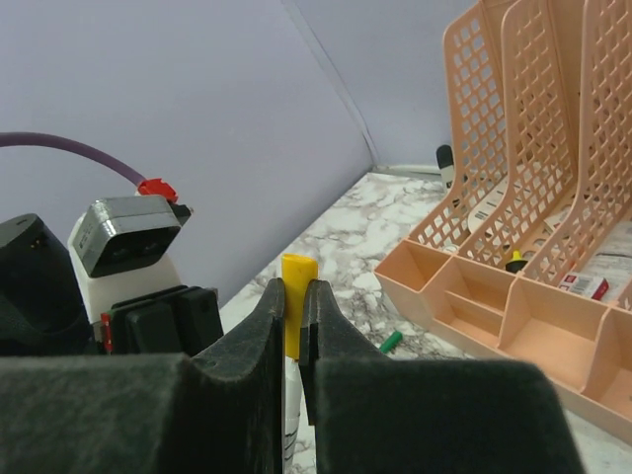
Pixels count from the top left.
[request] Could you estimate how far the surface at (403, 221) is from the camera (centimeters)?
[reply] 69.1
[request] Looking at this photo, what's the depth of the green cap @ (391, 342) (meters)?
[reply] 0.495
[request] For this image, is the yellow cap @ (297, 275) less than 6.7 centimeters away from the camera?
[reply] nope
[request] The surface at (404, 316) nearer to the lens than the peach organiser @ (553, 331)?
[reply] nope
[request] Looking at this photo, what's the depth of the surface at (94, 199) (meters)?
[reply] 0.654
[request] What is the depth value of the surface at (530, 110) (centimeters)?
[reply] 45.4
